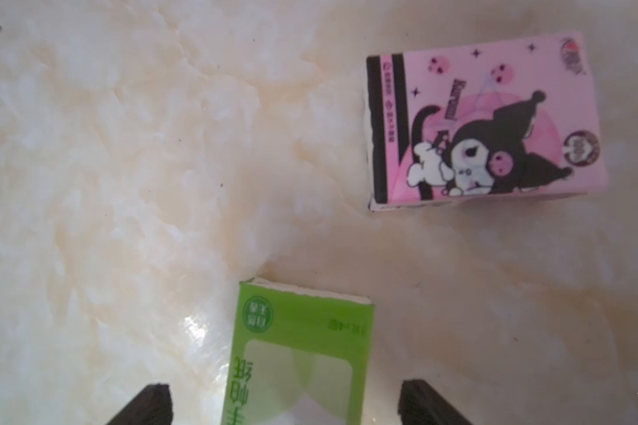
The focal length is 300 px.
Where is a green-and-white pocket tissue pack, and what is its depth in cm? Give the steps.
Location: (295, 390)
Endpoints: (225, 389), (361, 403)
Size in the image = √((361 − 225)² + (403 − 389)²) = 137 px
Real size ≈ 4.9 cm
Depth = focal length × real size ÷ size in the image = 300 × 4.9 ÷ 137 = 10.7 cm
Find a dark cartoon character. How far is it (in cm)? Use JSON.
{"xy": [482, 124], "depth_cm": 10.2}
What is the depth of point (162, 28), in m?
0.159
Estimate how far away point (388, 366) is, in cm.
12.6
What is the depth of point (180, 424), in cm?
14.0
